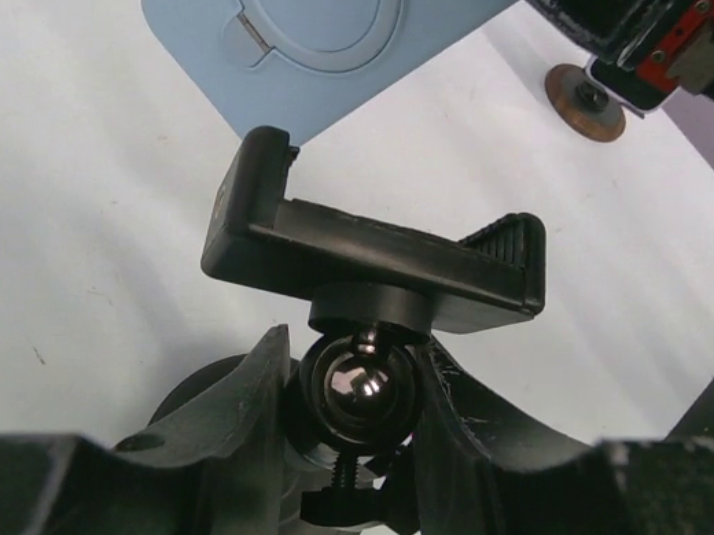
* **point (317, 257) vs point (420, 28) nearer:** point (317, 257)
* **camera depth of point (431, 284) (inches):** 4.6
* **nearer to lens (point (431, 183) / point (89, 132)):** point (89, 132)
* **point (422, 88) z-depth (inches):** 17.4
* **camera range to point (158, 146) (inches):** 12.9
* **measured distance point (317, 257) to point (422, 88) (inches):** 14.5
